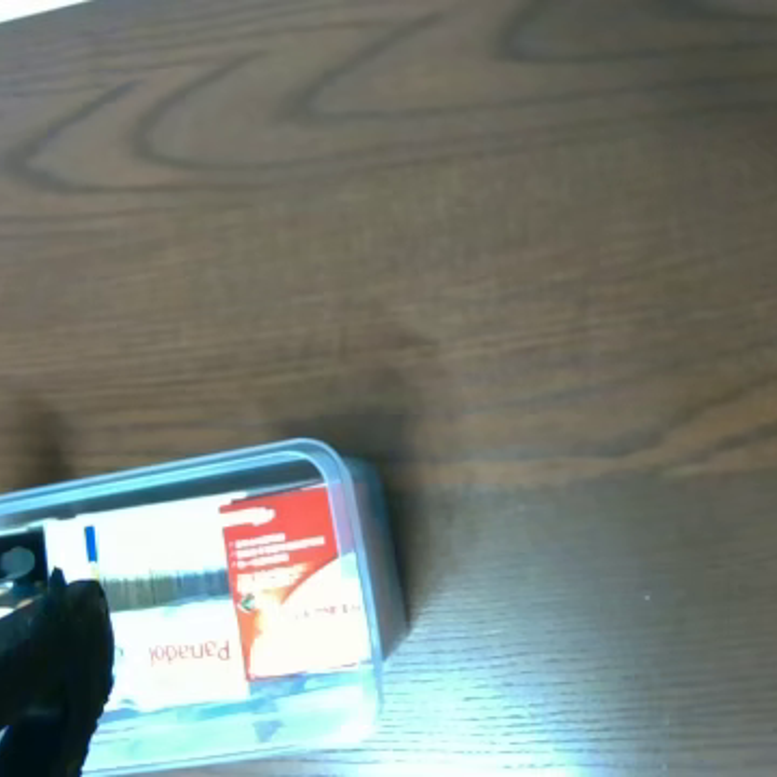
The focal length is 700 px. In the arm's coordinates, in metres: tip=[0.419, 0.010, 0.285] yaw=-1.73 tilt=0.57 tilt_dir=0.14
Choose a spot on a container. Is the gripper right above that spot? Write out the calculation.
Container: at (301, 704)
Spot straight below the gripper: (559, 507)
Error right in the picture: about -0.124 m
Error up in the picture: about -0.096 m
Picture right, in the arm's axes = (cos(yaw), sin(yaw)) = (cos(-1.73), sin(-1.73)) = (-0.159, -0.987)
Picture up, in the arm's axes = (-sin(yaw), cos(yaw)) = (0.987, -0.159)
Move = error right * picture right + error up * picture up = -0.124 * (-0.159, -0.987) + (-0.096) * (0.987, -0.159) = (-0.075, 0.138) m
New position = tip + move = (0.419, 0.010) + (-0.075, 0.138) = (0.344, 0.148) m
Distance to move = sqrt((-0.075)^2 + 0.138^2) = 0.157 m
Lined up (within 0.02 m)? 0.157 >= 0.02, so no
